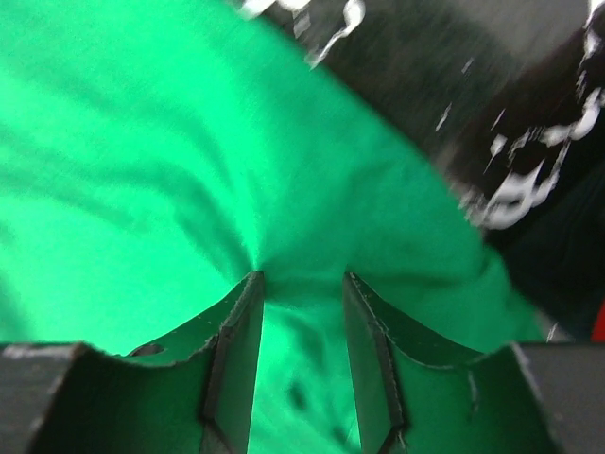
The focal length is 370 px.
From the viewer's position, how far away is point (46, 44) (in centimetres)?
12.6

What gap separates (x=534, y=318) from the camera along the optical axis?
0.525 feet

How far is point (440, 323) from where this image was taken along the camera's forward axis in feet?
0.510

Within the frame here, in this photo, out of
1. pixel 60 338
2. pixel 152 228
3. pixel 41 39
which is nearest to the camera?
pixel 41 39

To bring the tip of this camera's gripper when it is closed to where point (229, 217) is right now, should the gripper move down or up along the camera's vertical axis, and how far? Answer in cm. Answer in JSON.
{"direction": "up", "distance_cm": 2.5}

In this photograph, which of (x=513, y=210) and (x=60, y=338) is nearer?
(x=513, y=210)

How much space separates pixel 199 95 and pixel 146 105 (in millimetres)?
22

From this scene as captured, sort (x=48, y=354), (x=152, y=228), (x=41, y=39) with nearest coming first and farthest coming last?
(x=48, y=354) → (x=41, y=39) → (x=152, y=228)

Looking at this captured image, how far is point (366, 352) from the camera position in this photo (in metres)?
0.090

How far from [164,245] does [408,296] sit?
0.108 meters

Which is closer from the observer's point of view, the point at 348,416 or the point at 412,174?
the point at 412,174

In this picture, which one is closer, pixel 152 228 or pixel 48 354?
pixel 48 354

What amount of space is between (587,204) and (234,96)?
0.131m

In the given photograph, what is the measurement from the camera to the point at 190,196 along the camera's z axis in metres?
0.155

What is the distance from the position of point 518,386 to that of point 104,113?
15.7 cm

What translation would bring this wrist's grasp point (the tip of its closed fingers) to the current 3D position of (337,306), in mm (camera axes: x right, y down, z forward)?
(16, 15, 17)

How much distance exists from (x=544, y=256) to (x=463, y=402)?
0.401ft

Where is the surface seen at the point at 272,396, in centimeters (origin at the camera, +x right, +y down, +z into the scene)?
(-1.7, 8.6, 19.2)

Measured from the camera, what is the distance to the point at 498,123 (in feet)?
0.420

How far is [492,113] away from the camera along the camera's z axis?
127 millimetres

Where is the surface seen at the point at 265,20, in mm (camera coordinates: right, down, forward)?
(-14, -69, 121)

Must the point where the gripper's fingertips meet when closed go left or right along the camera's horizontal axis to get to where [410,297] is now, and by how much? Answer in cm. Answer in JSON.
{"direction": "right", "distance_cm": 4.5}

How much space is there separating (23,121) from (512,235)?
19.5 cm

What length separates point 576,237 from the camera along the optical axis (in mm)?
132

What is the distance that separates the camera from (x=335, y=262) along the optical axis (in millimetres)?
156

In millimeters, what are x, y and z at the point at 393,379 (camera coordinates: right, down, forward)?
(15, 26, 64)

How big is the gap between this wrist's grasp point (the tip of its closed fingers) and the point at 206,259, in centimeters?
4.5
